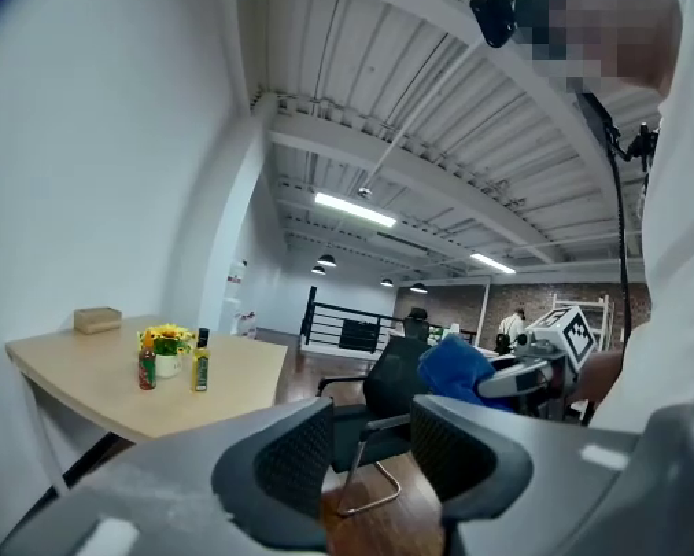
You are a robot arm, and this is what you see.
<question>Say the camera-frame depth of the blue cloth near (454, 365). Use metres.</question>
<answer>0.204 m, roughly.</answer>
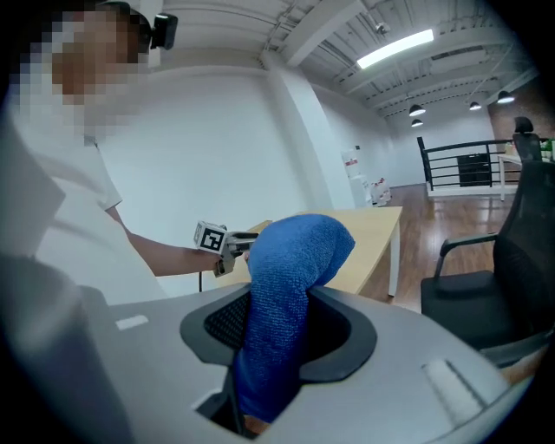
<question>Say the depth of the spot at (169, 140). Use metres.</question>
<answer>0.809 m, roughly.</answer>
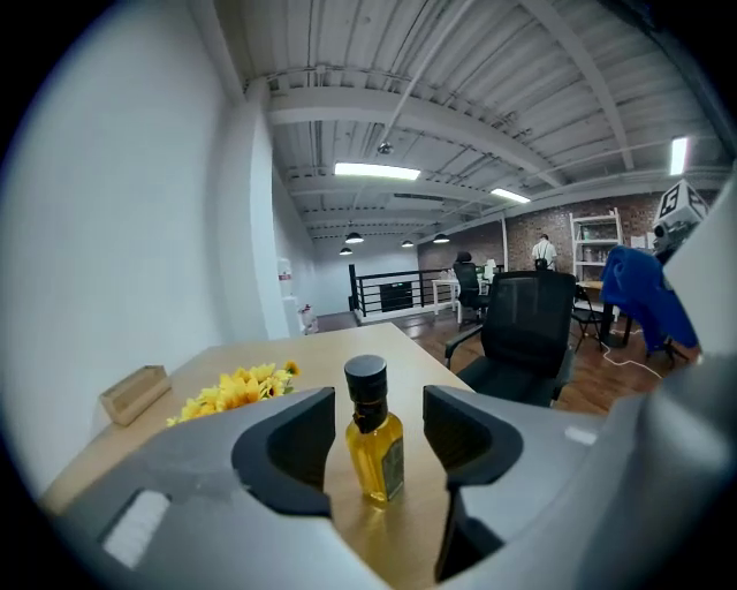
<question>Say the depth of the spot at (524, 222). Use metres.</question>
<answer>3.358 m, roughly.</answer>
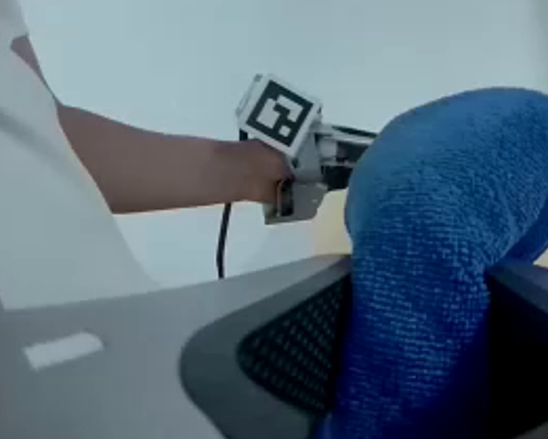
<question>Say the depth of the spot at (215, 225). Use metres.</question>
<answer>1.292 m, roughly.</answer>
